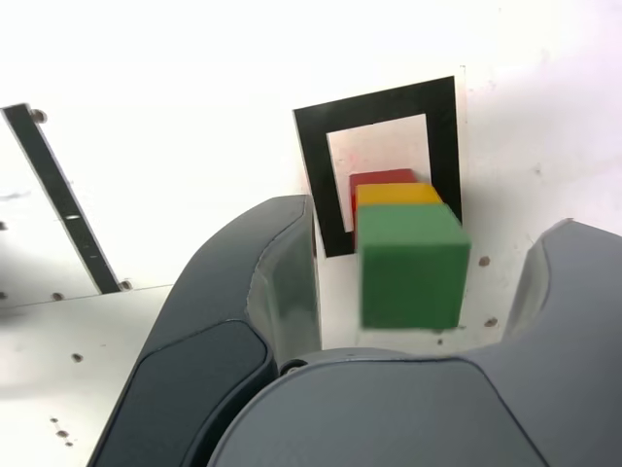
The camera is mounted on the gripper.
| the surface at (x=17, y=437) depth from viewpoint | 0.40 metres |
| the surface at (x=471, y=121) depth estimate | 0.23 metres |
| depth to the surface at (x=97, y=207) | 0.28 metres |
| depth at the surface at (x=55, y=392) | 0.37 metres |
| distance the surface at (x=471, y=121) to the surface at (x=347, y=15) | 0.10 metres |
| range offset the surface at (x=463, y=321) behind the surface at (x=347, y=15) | 0.08 metres |
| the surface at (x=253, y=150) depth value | 0.25 metres |
